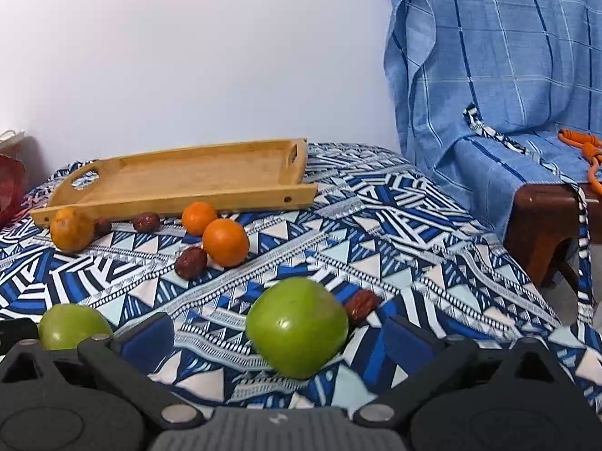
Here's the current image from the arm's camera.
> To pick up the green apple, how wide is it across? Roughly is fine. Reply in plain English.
That'd be about 51 mm.
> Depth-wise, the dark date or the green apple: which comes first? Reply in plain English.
the green apple
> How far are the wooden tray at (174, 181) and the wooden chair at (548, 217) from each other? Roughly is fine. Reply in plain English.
About 499 mm, straight-line.
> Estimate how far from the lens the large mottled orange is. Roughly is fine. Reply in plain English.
The depth is 301 mm.
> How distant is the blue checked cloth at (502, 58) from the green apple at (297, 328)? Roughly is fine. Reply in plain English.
I'd say 698 mm.
